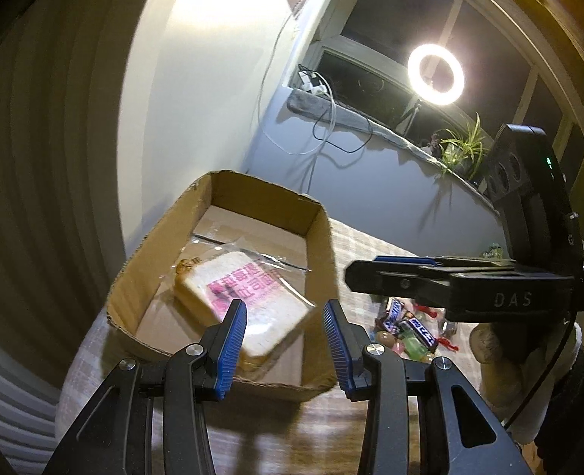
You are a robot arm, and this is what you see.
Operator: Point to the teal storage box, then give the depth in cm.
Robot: I can't find the teal storage box in this picture.
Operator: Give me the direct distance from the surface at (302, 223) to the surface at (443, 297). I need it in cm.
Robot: The distance is about 27 centimetres.
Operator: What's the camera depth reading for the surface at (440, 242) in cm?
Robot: Approximately 88 centimetres.
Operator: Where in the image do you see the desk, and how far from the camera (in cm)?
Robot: (352, 251), 38 centimetres
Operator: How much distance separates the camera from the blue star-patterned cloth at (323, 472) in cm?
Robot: I can't spot any blue star-patterned cloth.
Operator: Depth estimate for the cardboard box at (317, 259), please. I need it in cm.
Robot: The cardboard box at (317, 259) sits about 28 centimetres away.
